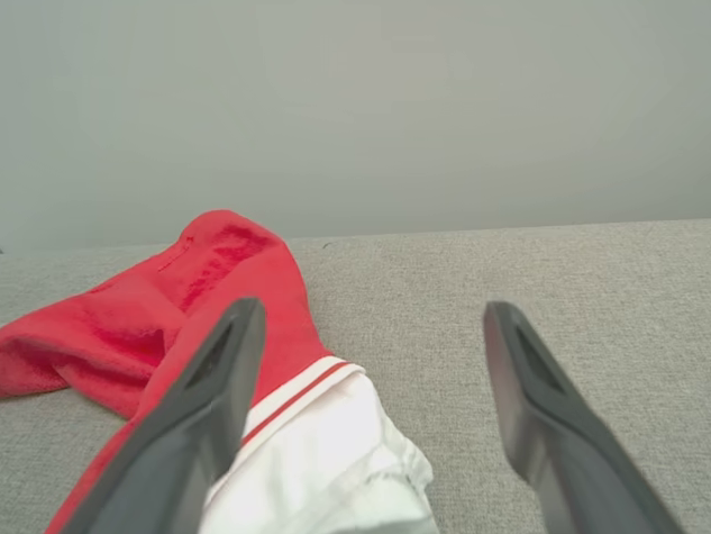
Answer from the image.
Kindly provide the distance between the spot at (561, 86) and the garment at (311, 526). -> 21.5 inches
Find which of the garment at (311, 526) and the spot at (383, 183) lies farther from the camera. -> the spot at (383, 183)
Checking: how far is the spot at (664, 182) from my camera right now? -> 23.8 inches
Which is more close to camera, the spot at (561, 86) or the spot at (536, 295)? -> the spot at (536, 295)
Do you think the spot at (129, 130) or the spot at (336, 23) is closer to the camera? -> the spot at (336, 23)
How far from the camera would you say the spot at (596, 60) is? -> 21.8 inches
